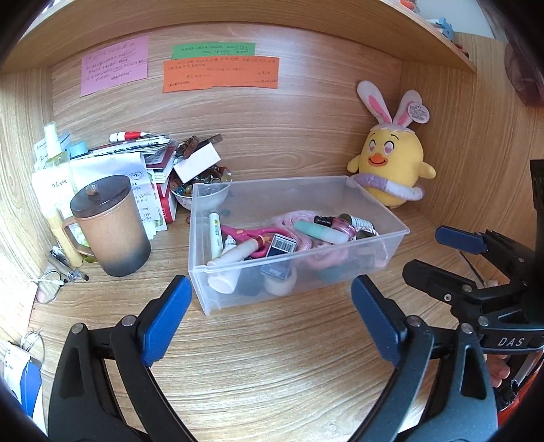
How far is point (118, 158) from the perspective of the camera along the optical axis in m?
0.201

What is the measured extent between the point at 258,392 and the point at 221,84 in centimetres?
43.4

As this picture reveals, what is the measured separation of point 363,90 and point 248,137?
0.892 ft

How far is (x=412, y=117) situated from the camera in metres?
0.335

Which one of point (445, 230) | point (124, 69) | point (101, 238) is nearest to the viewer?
point (445, 230)

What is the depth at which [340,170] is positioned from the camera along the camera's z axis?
0.484 metres

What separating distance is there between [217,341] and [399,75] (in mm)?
636

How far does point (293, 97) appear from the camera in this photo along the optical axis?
0.356 metres

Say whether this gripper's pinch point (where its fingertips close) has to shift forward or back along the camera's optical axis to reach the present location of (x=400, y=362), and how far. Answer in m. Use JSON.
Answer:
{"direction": "back", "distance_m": 0.080}

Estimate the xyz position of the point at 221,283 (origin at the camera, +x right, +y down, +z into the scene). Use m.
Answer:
(-0.046, 0.056, 0.178)

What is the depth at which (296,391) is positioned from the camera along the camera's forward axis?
14.2 cm

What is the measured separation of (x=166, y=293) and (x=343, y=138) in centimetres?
46.5

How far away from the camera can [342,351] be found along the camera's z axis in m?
0.176

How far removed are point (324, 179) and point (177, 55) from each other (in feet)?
1.119

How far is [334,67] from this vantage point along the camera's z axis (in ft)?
1.087

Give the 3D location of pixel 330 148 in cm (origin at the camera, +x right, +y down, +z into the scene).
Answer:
(13.1, -16.3, 44.2)

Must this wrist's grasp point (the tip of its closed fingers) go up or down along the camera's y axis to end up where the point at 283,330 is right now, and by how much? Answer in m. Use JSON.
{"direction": "down", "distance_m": 0.080}

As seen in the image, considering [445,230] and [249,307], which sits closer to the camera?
[445,230]

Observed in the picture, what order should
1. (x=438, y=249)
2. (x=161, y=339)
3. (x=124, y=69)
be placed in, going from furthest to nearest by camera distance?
(x=438, y=249) > (x=124, y=69) > (x=161, y=339)

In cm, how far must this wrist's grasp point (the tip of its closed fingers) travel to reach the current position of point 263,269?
5.3

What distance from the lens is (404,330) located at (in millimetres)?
60

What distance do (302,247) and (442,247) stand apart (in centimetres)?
31.2

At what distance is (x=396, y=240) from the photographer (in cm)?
23.3

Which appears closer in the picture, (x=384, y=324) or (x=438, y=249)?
(x=384, y=324)

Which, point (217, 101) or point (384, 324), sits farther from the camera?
point (217, 101)

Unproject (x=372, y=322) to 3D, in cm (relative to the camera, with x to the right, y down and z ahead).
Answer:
(4.6, 4.8, 8.1)

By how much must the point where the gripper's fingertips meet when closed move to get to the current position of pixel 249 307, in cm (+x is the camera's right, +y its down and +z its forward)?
(-2.6, 6.3, 8.8)
